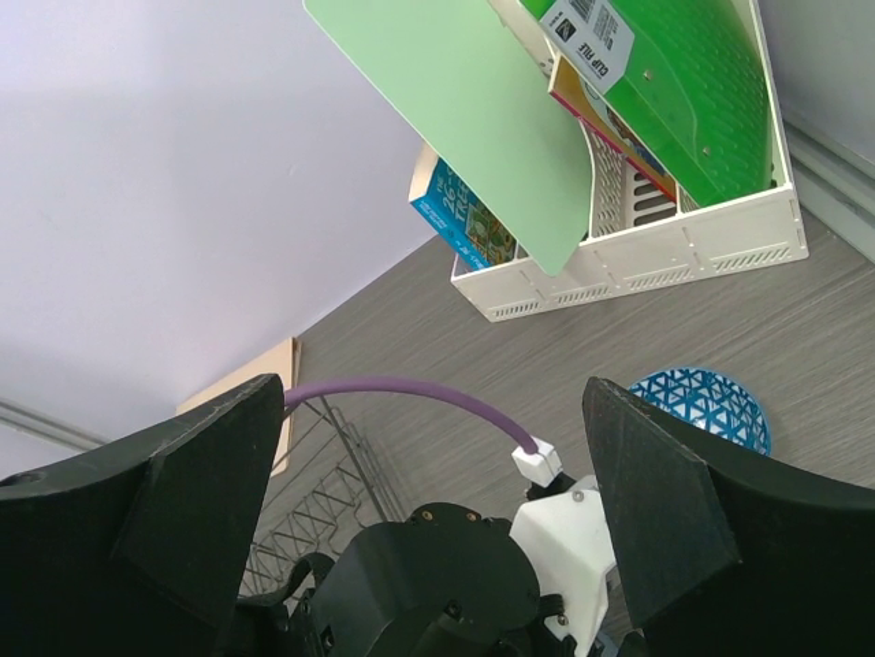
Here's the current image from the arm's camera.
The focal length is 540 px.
**Is the blue-and-white bowl at [700, 405] left or right of the gripper, and by how much? (in centimeters) Return JSON. Count right as positive.**
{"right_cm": 20.9}

**Measured only along the gripper's pointing direction, how far away from the fingertips is the blue-and-white bowl at [700, 405]? (in centimeters) Return JSON.**
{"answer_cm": 14.2}

